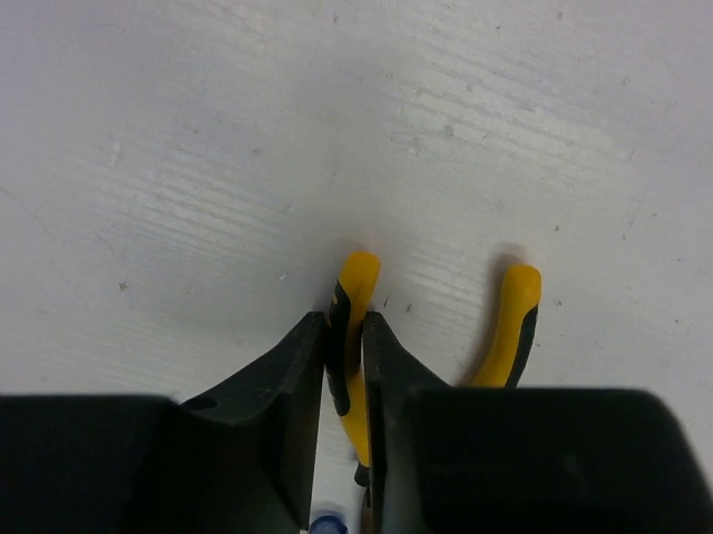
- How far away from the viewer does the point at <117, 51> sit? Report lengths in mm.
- About 113 mm.
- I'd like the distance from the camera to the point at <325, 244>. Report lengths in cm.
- About 13.6 cm.
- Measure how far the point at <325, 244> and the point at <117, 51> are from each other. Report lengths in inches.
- About 3.0 in.
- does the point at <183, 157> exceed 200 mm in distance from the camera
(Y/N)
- N.
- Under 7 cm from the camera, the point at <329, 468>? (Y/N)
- N.
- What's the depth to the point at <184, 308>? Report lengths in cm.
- About 14.3 cm.
